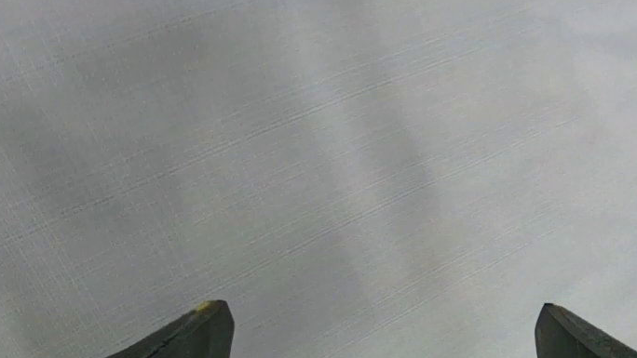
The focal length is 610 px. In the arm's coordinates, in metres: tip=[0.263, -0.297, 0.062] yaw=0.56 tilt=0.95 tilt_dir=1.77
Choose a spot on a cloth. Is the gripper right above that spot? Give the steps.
Cloth: at (391, 123)
Going straight down, the gripper lands at: (313, 302)
Offset right in the image ≈ 0.026 m
Offset up in the image ≈ 0.060 m
Image right, in the arm's axes = (cos(yaw), sin(yaw)) = (cos(0.56), sin(0.56)) = (0.847, 0.531)
Image up, in the arm's axes = (-sin(yaw), cos(yaw)) = (-0.531, 0.847)
Move = offset right * image right + offset up * image up = 0.026 * (0.847, 0.531) + 0.060 * (-0.531, 0.847) = (-0.010, 0.065) m
New position = tip + move = (0.263, -0.297) + (-0.010, 0.065) = (0.253, -0.232) m
Distance to move = sqrt((-0.010)^2 + 0.065^2) = 0.066 m
Lined up (within 0.02 m)? 0.066 >= 0.02, so no
